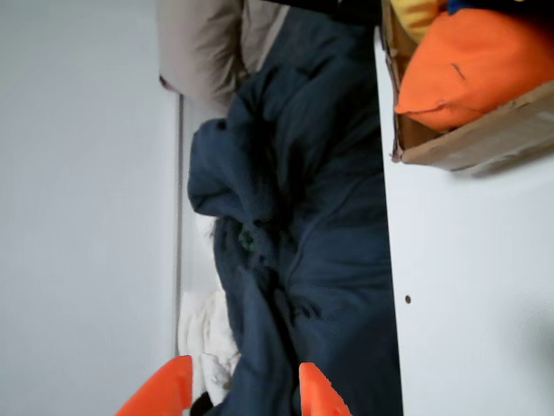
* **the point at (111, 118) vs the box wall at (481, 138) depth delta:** 859 mm
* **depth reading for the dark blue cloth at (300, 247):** 502 mm
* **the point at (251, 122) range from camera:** 564 mm
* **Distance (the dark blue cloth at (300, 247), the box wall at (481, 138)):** 371 mm
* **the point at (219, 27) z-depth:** 716 mm
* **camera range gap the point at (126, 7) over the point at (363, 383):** 585 mm
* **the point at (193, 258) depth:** 1112 mm
